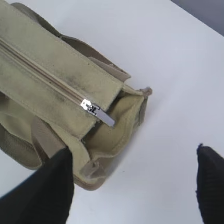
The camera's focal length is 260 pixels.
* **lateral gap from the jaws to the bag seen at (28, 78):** left by 11.2 centimeters
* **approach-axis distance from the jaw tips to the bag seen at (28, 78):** 17.2 centimeters
